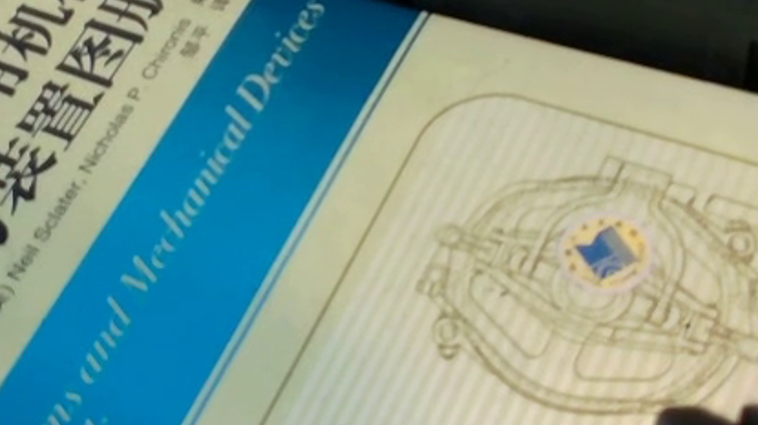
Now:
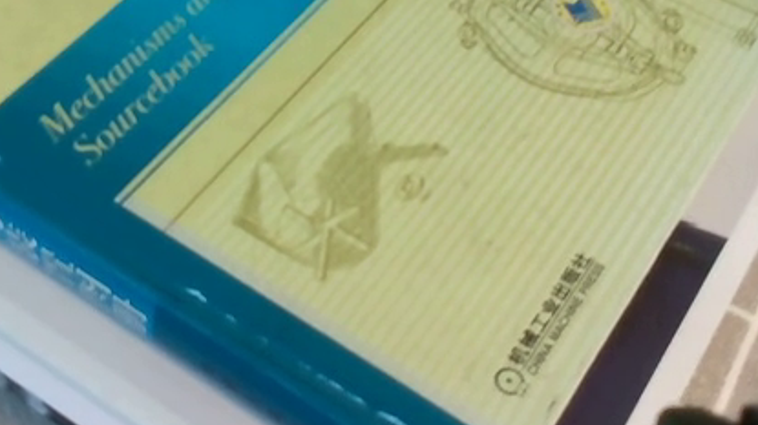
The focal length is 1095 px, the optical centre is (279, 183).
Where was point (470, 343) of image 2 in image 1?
out of view
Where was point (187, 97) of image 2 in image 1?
out of view
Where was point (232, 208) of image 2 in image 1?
out of view
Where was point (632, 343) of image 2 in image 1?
out of view
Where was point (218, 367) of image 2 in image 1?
out of view
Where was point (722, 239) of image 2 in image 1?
out of view
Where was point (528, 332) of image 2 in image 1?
out of view
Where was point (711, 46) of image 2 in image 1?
out of view
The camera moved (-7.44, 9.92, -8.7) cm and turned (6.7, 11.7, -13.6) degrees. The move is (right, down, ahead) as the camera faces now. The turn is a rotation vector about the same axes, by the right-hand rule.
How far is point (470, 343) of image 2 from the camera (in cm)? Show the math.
Match in image 1: out of view, so can't triangulate
Depth by eye ≈ 24.7 cm
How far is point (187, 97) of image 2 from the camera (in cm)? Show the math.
Match in image 1: out of view, so can't triangulate
Depth by eye ≈ 28.3 cm
